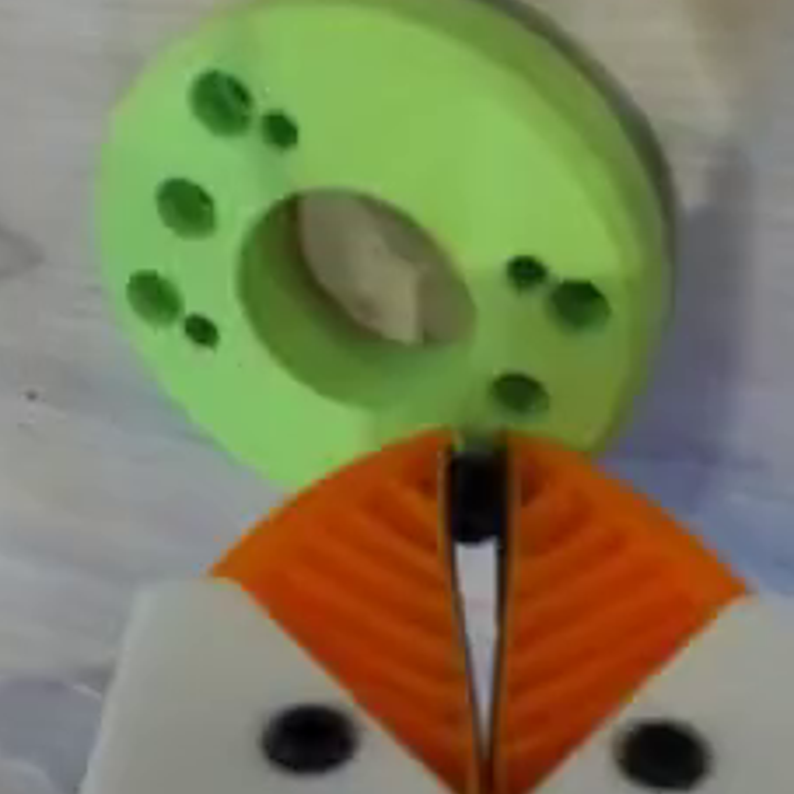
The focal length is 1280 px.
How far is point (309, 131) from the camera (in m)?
0.178
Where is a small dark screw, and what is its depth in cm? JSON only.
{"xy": [309, 739], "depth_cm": 14.5}
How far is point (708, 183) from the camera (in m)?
0.187
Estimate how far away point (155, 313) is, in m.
0.208
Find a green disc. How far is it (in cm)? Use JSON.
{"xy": [362, 85], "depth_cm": 17.2}
